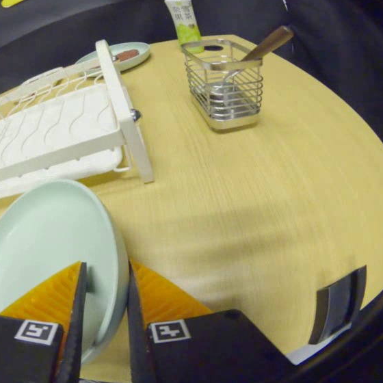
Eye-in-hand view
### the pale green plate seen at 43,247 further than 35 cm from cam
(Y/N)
N

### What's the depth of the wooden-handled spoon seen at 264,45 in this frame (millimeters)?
Approximately 165 mm.

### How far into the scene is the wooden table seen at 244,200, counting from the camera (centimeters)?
It's roughly 20.1 cm from the lens.

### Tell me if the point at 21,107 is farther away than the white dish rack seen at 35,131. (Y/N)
Y

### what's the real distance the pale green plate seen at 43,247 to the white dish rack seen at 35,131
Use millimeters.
I get 233 mm.

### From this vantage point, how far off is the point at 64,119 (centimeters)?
The camera is 28.0 cm from the point at 64,119.

